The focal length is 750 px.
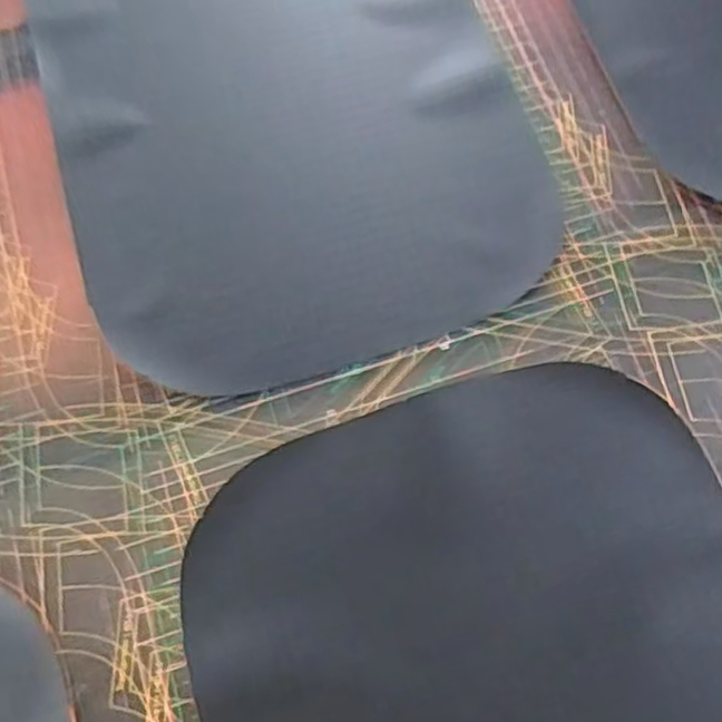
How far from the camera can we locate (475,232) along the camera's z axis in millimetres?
532

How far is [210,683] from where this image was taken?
417 mm

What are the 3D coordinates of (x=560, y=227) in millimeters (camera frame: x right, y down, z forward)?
(140, -86, 518)

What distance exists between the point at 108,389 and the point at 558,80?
38.5cm

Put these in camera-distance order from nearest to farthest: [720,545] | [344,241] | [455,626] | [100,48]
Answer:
[720,545], [455,626], [344,241], [100,48]

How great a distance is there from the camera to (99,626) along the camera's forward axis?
0.44m

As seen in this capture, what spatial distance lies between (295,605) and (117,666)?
10.3cm

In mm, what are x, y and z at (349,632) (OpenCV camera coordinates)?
(-5, 168, 442)

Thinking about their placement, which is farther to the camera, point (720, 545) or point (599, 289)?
point (599, 289)

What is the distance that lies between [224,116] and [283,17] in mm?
99

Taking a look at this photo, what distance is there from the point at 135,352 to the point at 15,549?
0.14 meters

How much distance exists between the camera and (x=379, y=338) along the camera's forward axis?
509 mm

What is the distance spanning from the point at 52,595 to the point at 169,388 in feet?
0.46

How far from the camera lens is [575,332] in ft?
1.58

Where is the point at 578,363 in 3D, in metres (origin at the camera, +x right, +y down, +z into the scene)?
(0.143, 0.005, 0.475)

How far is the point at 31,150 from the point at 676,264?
458mm

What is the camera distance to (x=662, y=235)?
1.659 feet

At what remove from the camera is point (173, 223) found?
0.57 metres

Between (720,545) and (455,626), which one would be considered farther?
(455,626)

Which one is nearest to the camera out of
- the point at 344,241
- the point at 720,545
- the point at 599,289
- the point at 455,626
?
the point at 720,545

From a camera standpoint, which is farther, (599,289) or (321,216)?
(321,216)

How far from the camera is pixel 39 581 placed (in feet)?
1.51

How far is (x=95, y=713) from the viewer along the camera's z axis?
42.0cm
